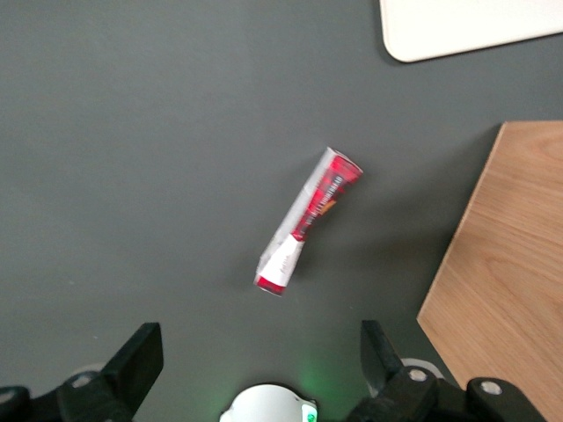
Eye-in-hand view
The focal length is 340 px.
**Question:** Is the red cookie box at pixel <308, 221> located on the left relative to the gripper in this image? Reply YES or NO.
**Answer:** NO

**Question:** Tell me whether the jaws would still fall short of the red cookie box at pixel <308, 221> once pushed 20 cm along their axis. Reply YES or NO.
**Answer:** YES

